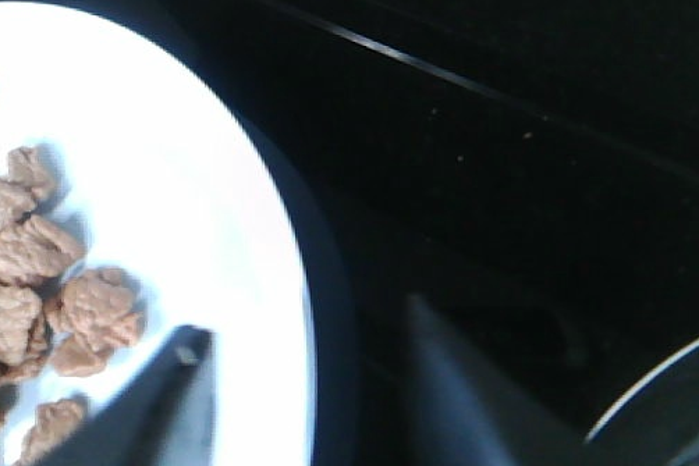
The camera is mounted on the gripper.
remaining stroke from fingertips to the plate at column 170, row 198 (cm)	6.4
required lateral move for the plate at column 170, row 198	left
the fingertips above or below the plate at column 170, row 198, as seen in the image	below
